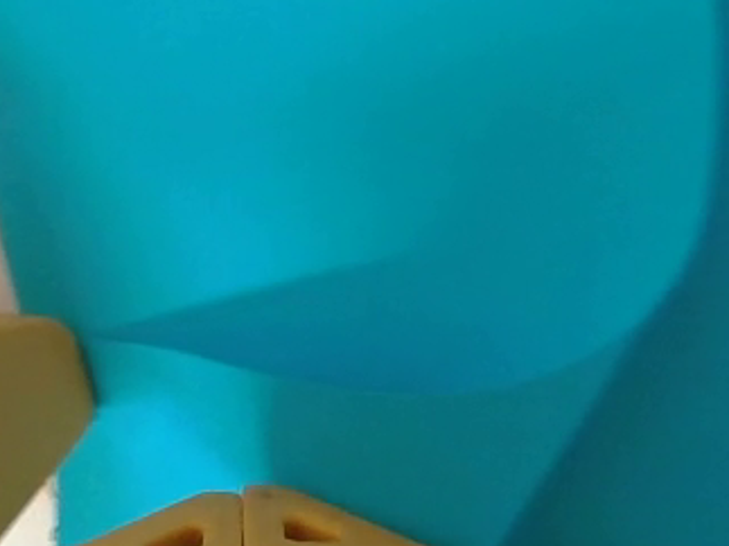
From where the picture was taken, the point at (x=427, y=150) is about 8.3 centimetres away.
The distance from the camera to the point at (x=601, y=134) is 7.5 centimetres.
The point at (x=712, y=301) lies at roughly 7.4 centimetres from the camera.
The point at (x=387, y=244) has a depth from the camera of 8.9 centimetres.
